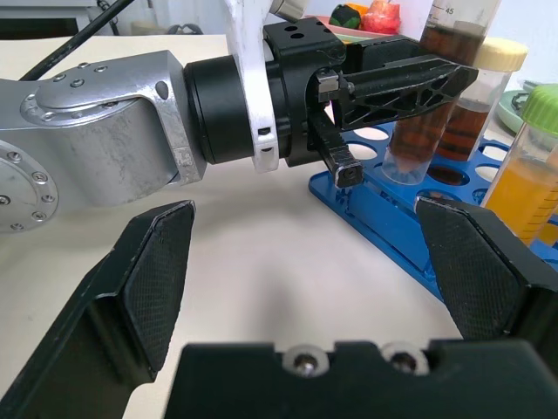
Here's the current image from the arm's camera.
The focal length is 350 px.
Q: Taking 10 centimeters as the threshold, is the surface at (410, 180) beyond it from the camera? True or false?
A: True.
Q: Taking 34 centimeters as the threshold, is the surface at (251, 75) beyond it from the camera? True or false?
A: False.
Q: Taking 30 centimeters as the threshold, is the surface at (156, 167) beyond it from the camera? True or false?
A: False.
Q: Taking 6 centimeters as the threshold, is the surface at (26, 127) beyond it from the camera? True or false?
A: True.
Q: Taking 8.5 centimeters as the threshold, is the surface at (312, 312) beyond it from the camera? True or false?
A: True.
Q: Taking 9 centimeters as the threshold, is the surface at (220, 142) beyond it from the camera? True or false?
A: True.
